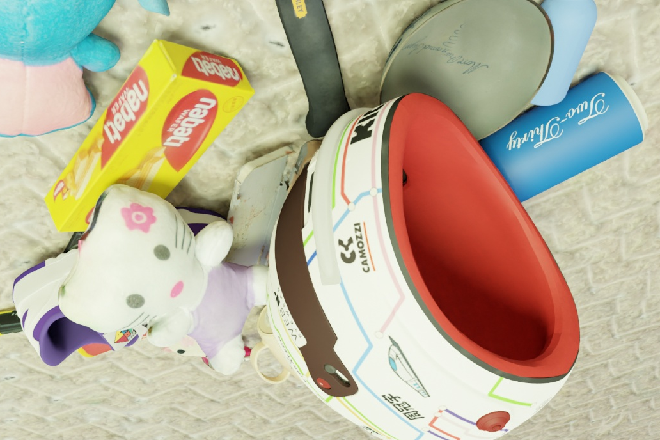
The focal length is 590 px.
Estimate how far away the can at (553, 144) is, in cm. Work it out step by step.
Edges: (502, 173), (637, 96)
Real size ≈ 15.6 cm
Size in pixels = √((637 − 502)² + (173 − 96)²) = 155 px
Distance from the camera = focal length × real size / size in pixels = 590 × 15.6 / 155 = 59.4 cm
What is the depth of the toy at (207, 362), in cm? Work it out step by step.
Edges: (203, 362), (252, 349)
Real size ≈ 7.1 cm
Size in pixels = √((252 − 203)² + (362 − 349)²) = 51 px
Distance from the camera = focal length × real size / size in pixels = 590 × 7.1 / 51 = 82.1 cm
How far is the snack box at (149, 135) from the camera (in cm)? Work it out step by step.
Edges: (213, 54), (69, 231)
Real size ≈ 20.0 cm
Size in pixels = √((213 − 69)² + (231 − 54)²) = 228 px
Distance from the camera = focal length × real size / size in pixels = 590 × 20.0 / 228 = 51.8 cm
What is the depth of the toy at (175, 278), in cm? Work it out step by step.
Edges: (82, 237), (264, 304)
Real size ≈ 18.0 cm
Size in pixels = √((264 − 82)² + (304 − 237)²) = 194 px
Distance from the camera = focal length × real size / size in pixels = 590 × 18.0 / 194 = 54.7 cm
